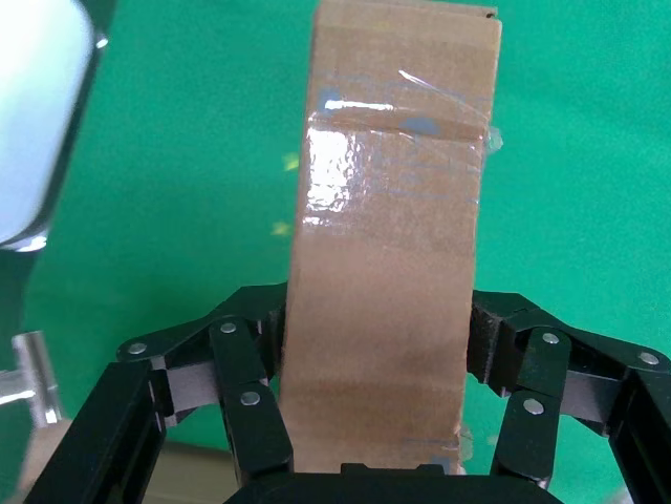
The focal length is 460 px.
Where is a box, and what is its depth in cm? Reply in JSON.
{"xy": [403, 68], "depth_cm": 12.1}
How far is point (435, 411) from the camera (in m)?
0.13
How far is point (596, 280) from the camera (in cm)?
42.7
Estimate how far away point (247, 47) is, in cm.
40.3
